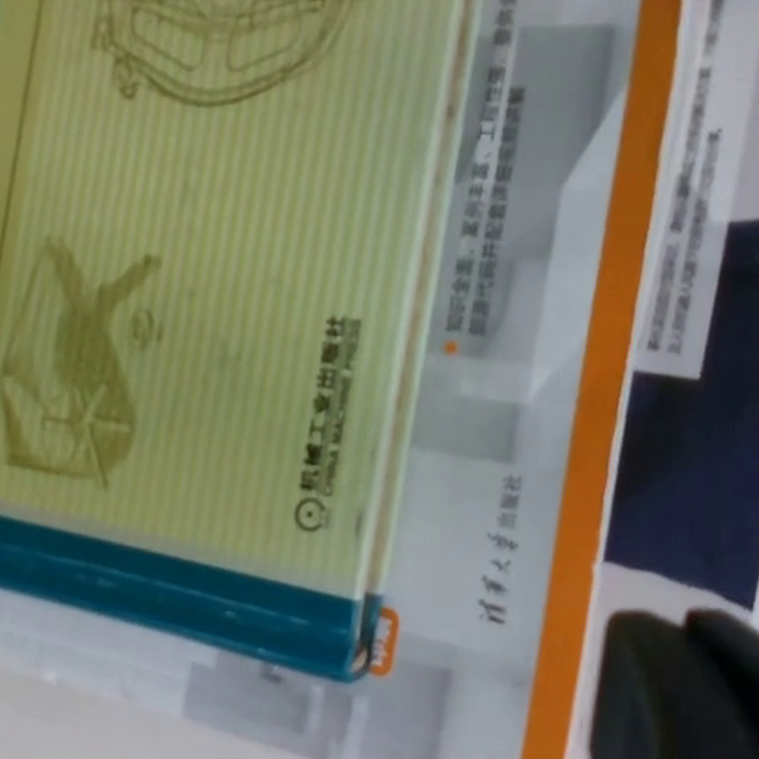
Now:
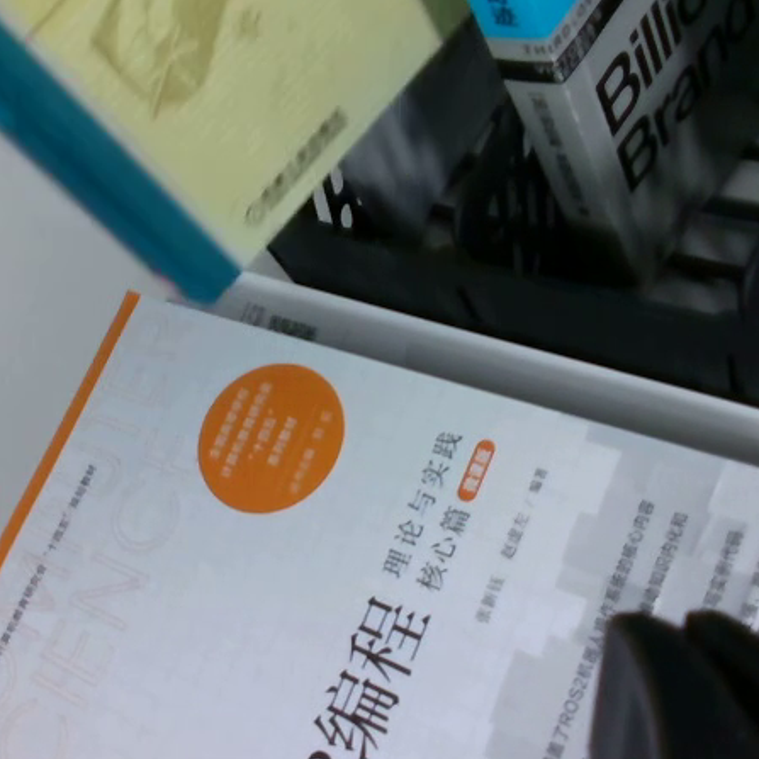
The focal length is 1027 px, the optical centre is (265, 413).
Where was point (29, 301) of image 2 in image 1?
out of view
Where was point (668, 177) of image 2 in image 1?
out of view
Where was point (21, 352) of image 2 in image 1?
out of view
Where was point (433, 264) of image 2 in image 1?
out of view
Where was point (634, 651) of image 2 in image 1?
on the gripper
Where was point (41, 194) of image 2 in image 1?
out of view
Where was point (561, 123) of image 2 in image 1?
out of view
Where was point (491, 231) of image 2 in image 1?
out of view
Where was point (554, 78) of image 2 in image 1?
out of view
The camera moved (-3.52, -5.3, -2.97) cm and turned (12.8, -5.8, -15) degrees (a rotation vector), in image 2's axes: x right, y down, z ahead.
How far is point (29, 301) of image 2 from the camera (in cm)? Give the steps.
Match in image 1: out of view, so can't triangulate
Depth by eye: about 49.7 cm
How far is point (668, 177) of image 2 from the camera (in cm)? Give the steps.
Match in image 1: out of view, so can't triangulate
Depth by eye: about 34.8 cm
